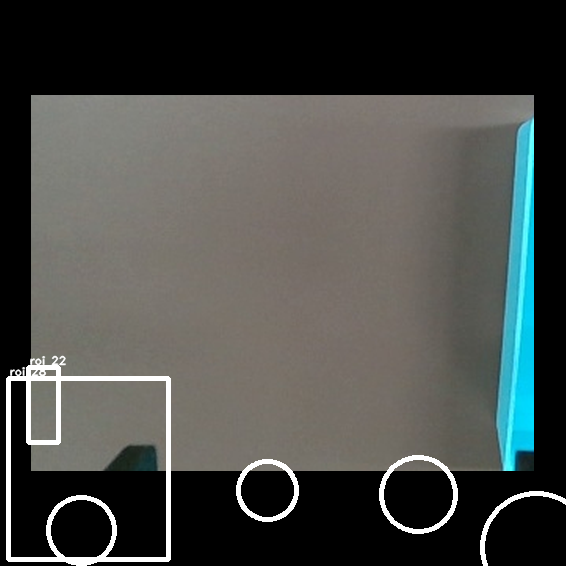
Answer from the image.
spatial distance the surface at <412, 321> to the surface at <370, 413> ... 4.1 inches
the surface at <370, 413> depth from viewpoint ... 23.9 inches
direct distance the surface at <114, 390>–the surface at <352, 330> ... 9.8 inches
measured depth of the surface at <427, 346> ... 22.7 inches
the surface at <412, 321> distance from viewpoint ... 22.6 inches
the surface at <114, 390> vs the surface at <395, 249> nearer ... the surface at <395, 249>
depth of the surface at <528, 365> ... 22.2 inches
